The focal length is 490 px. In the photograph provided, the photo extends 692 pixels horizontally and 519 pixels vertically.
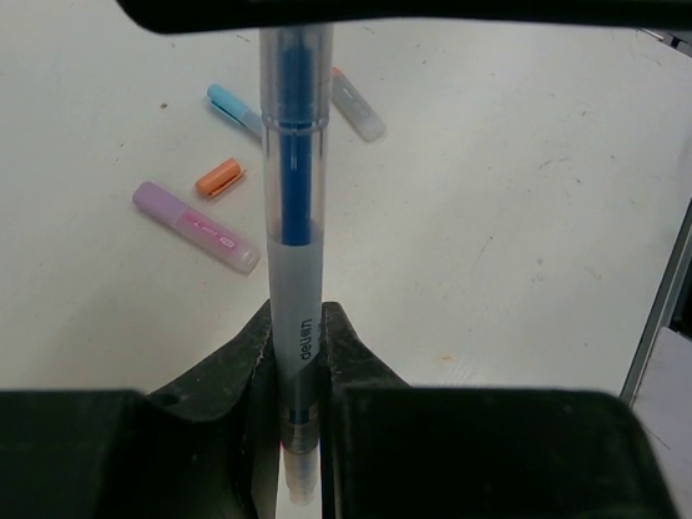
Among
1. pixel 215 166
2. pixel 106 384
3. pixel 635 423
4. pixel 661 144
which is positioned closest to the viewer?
pixel 635 423

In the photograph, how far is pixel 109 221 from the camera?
406mm

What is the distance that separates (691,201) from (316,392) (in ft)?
1.733

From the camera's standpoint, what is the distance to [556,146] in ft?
1.633

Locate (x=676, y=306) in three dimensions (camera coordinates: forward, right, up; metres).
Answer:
(0.453, 0.298, -0.042)

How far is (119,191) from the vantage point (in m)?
0.417

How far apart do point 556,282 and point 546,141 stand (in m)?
0.149

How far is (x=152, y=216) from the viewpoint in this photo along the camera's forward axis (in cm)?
40.9

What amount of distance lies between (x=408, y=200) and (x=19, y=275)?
336 mm

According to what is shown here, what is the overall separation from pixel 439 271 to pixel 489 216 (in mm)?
76

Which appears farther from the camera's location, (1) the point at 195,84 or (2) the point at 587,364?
(1) the point at 195,84

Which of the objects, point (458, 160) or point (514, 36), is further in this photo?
point (514, 36)

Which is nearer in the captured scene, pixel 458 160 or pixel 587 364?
pixel 587 364

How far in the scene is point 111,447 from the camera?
0.032 metres

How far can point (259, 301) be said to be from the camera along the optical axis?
0.402 meters

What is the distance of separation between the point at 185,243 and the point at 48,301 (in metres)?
0.116

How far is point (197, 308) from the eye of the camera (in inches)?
15.45

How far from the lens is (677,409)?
419 millimetres

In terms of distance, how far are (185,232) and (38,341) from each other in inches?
5.52

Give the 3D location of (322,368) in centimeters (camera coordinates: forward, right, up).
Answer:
(9.4, -0.5, -2.1)

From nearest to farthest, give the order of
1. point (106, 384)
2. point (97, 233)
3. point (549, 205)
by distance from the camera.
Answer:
point (106, 384) < point (97, 233) < point (549, 205)

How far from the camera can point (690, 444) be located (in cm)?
41.0

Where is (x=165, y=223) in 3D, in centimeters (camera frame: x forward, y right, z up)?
(40.7, -15.3, 3.0)
